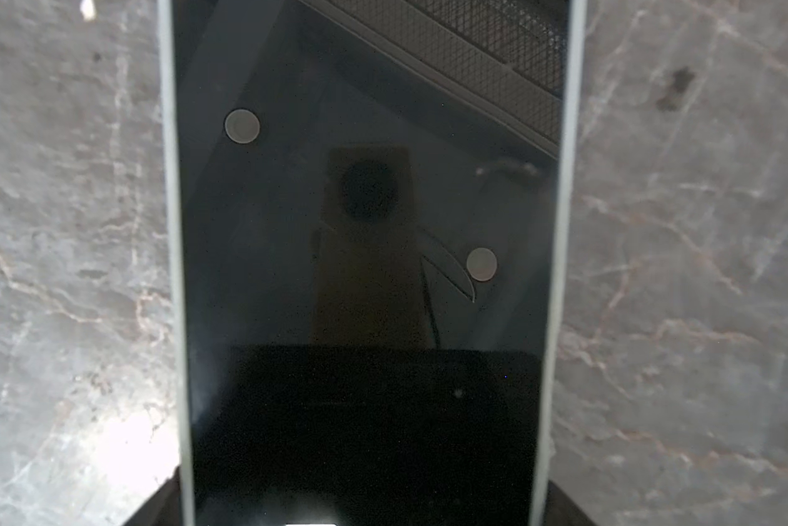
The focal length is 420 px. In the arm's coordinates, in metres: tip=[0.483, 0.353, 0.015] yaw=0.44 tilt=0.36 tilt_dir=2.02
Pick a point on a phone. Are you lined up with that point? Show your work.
Phone: pixel (398, 42)
Going straight down, the gripper lands at: (356, 499)
Offset right in the image ≈ 0.007 m
Offset up in the image ≈ 0.088 m
Image right, in the arm's axes = (cos(yaw), sin(yaw)) = (cos(0.44), sin(0.44)) = (0.905, 0.426)
Image up, in the arm's axes = (-sin(yaw), cos(yaw)) = (-0.426, 0.905)
Move = offset right * image right + offset up * image up = 0.007 * (0.905, 0.426) + 0.088 * (-0.426, 0.905) = (-0.031, 0.083) m
Goal = tip + move = (0.483, 0.353) + (-0.031, 0.083) = (0.452, 0.436) m
Distance to move = sqrt((-0.031)^2 + 0.083^2) = 0.089 m
Lined up (within 0.02 m)? 0.089 >= 0.02, so no
